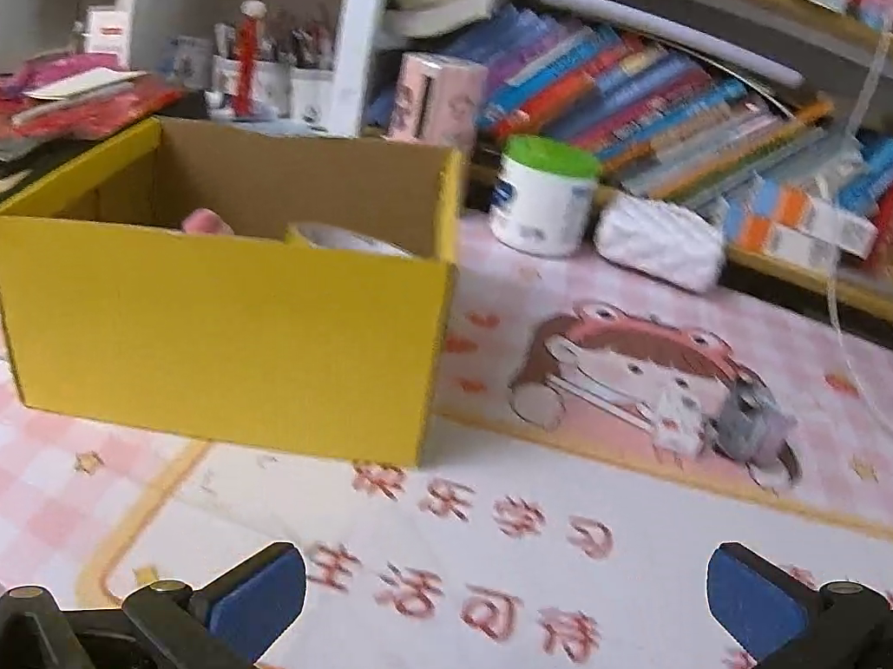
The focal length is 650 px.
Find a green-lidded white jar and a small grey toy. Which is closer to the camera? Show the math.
Green-lidded white jar: pixel (543, 196), depth ≈ 58.3 cm
Small grey toy: pixel (747, 422), depth ≈ 39.0 cm
Depths: 39.0 < 58.3
Closer to the camera: small grey toy
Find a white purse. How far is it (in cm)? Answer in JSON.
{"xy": [656, 239], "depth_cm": 60.5}
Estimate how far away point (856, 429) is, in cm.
48.4
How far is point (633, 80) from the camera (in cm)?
67.1
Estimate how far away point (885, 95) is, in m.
0.690
